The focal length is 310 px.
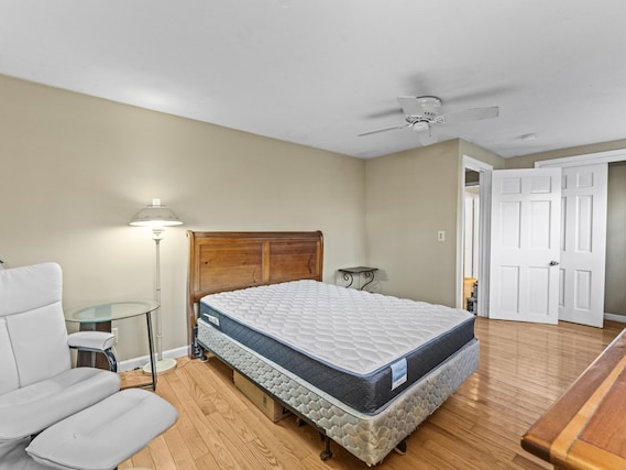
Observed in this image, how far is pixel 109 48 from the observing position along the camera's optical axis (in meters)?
1.91

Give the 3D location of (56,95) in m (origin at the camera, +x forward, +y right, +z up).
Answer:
(2.45, -2.02, 1.10)

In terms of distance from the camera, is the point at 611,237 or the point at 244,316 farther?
the point at 611,237

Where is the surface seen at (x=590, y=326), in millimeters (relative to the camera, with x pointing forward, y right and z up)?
(4067, 3572, -1177)

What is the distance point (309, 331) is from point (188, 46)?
195 centimetres

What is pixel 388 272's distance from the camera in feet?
15.4

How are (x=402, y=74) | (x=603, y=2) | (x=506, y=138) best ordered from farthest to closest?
(x=506, y=138)
(x=402, y=74)
(x=603, y=2)

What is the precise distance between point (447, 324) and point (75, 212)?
119 inches

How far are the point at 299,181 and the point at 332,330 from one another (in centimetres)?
246

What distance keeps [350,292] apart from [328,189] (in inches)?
68.0

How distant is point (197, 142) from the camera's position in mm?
3199

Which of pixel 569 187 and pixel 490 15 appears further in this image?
pixel 569 187

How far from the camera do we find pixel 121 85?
239cm

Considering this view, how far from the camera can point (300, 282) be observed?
386 centimetres

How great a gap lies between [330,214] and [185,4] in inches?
128

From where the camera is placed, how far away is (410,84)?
93.1 inches

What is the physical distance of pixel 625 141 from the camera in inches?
151

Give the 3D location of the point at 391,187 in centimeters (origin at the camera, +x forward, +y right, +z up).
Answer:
(464, 116, 70)

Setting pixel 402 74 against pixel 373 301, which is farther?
pixel 373 301

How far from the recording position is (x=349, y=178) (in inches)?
189

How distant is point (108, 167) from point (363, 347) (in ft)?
8.37

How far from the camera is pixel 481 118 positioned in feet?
7.87

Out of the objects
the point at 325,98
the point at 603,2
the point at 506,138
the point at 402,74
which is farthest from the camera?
the point at 506,138
